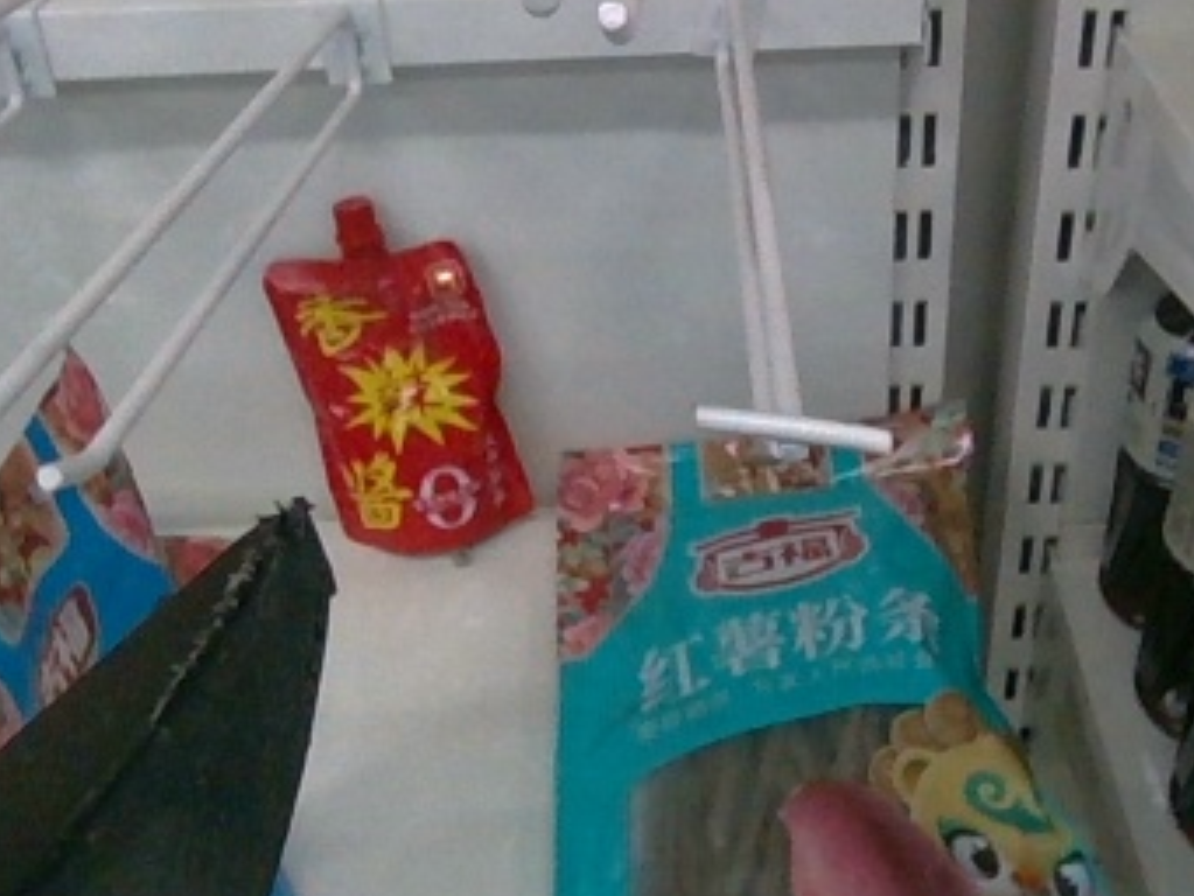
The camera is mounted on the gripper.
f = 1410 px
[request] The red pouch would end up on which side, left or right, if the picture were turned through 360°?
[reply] left
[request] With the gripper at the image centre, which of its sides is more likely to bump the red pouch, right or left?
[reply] left
